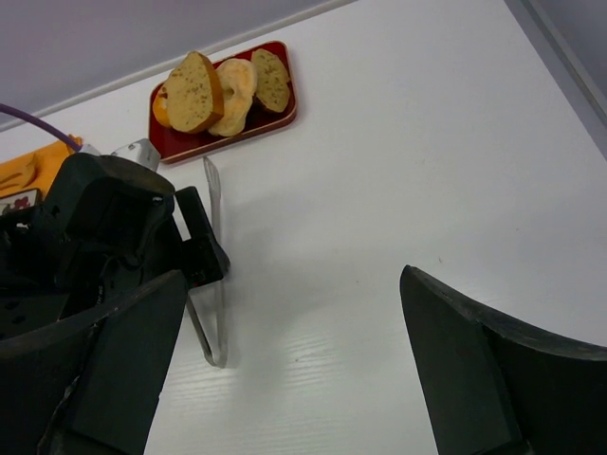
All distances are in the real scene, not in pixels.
Checking: how far is pixel (x=246, y=255) from pixel (x=366, y=370)? Tell me briefly. Roughly 7.6 inches in a straight line.
What's the distance from my viewpoint to pixel (x=344, y=225)? Tell me briefly. It's roughly 17.4 inches from the lens.
Distance of pixel (x=398, y=70) from the lens? Tell me briefly. I'd say 20.2 inches.
camera to pixel (x=463, y=87) distance pls
Tell me briefly. 18.7 inches from the camera.
Let me know the depth of pixel (x=246, y=255). Tell me briefly. Depth: 18.1 inches.
